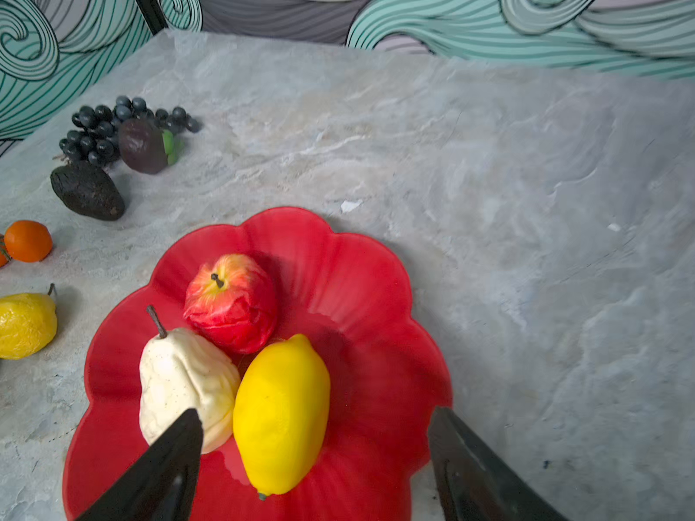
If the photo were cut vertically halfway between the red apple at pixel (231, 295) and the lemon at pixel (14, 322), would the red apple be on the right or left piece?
right
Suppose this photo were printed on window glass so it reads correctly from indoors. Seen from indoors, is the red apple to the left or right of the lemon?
right
